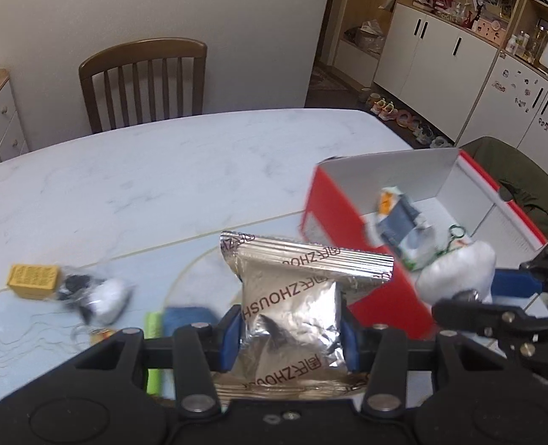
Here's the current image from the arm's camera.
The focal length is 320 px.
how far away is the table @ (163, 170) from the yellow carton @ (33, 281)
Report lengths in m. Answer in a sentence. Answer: The distance separating the yellow carton @ (33, 281) and the table @ (163, 170) is roughly 0.256 m.
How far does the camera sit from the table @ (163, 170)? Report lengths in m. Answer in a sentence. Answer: Measured from the camera, the table @ (163, 170) is 0.461 m away.
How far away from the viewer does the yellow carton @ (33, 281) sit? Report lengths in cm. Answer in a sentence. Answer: In camera coordinates, the yellow carton @ (33, 281) has a depth of 27.2 cm.
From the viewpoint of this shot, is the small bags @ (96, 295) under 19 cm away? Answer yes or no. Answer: no
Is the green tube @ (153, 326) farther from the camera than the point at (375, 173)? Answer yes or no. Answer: no
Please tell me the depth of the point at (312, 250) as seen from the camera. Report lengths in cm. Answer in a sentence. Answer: The camera sees the point at (312, 250) at a depth of 14.9 cm.
